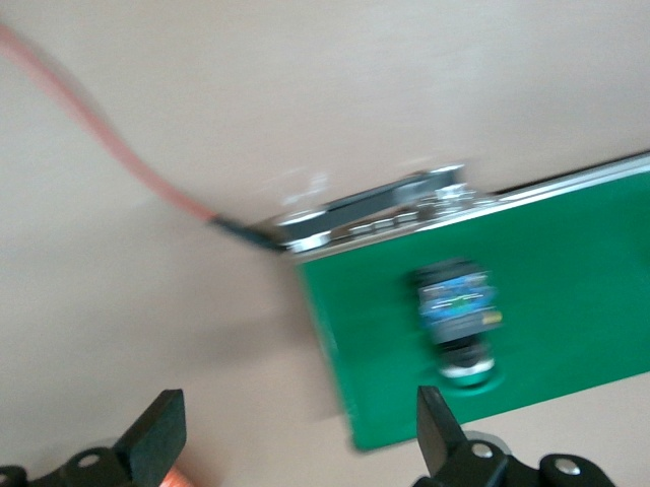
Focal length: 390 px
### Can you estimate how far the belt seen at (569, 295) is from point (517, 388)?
0.073 meters

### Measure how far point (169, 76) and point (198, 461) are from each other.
0.322 meters

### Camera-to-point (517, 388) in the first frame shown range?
0.271 meters

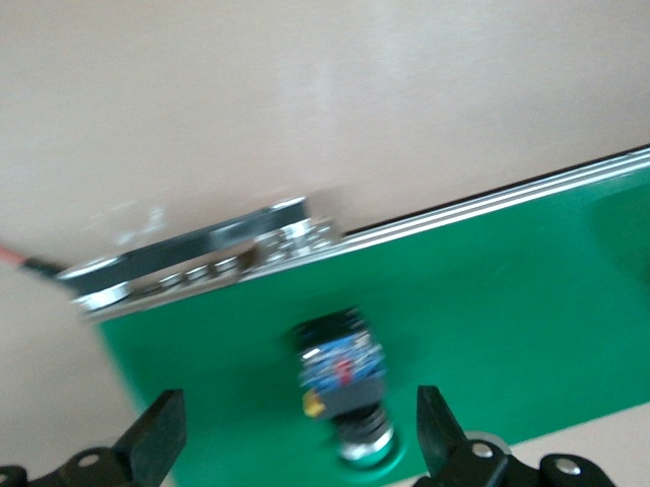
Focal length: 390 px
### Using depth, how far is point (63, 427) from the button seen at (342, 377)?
0.218 meters

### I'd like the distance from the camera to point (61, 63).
0.220 meters

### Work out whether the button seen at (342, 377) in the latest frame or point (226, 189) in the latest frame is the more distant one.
Point (226, 189) in the latest frame

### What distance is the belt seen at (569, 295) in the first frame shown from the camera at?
0.256 meters

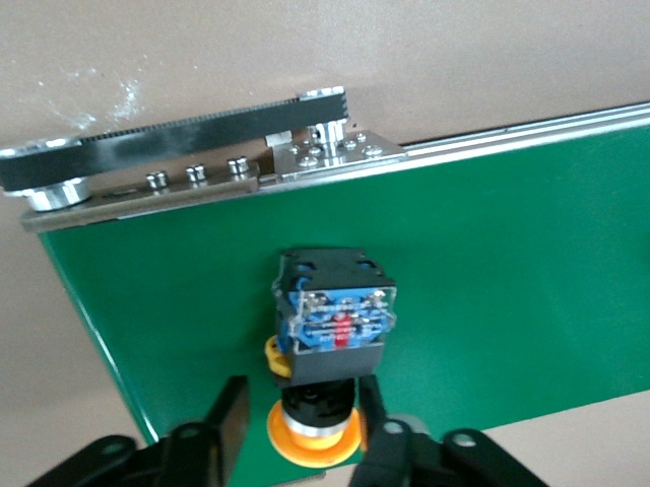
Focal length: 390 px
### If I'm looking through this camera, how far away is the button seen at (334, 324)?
0.130 meters

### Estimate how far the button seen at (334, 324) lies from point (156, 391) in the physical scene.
0.091 meters

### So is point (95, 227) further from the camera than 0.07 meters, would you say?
Yes

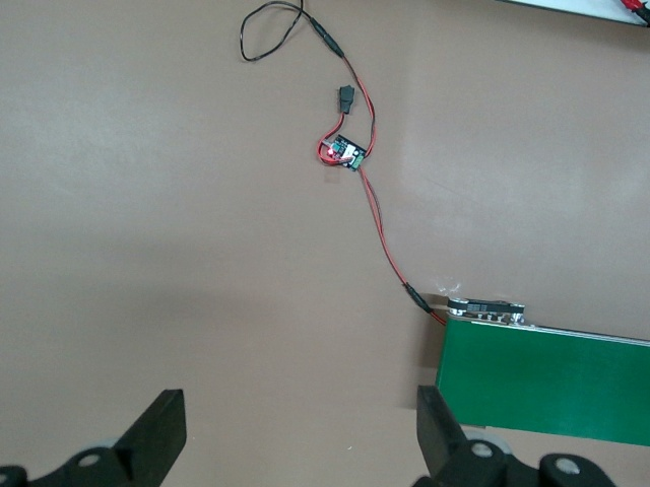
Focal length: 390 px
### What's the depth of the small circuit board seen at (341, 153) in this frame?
0.574 meters

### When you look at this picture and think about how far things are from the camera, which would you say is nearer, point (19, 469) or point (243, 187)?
Point (19, 469)

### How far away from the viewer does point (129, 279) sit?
0.595 meters

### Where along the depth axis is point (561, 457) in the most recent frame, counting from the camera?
0.100 meters

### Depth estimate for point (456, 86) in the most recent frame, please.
0.576 meters

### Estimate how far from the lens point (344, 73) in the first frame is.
0.272 meters

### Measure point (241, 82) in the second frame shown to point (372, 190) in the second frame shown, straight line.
0.104 meters

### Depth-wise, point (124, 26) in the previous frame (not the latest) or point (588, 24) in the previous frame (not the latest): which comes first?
Point (124, 26) in the previous frame (not the latest)

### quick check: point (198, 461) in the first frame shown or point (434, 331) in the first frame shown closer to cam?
Point (434, 331) in the first frame shown

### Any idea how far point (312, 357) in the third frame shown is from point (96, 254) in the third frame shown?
0.084 meters

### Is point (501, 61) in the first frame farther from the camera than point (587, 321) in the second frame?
Yes

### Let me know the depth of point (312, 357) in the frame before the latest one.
0.134 meters

